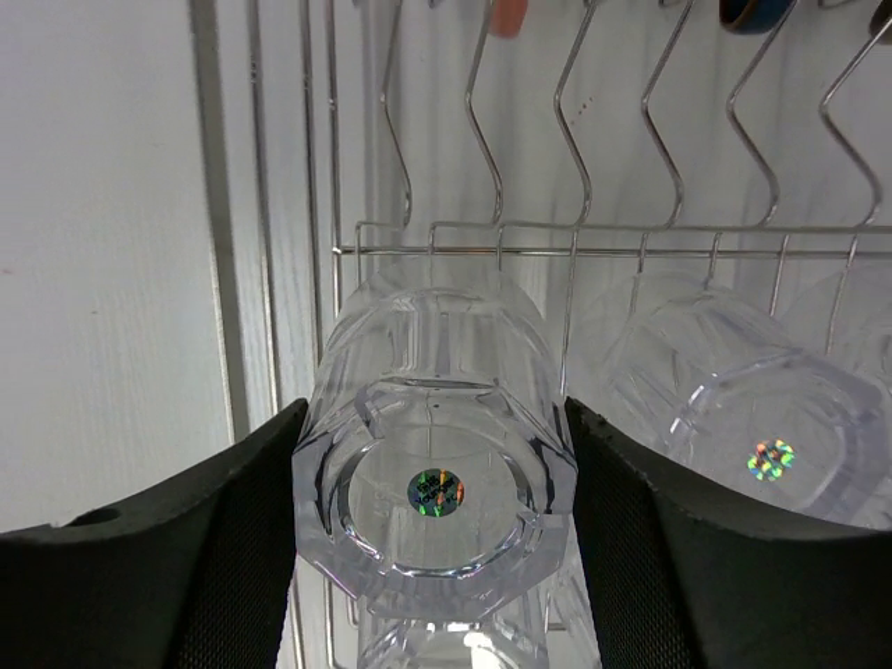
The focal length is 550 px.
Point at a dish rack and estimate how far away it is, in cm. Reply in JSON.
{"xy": [377, 205], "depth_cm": 25.1}
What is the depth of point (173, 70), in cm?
23.7
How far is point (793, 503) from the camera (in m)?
0.161
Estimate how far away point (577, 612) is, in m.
0.301
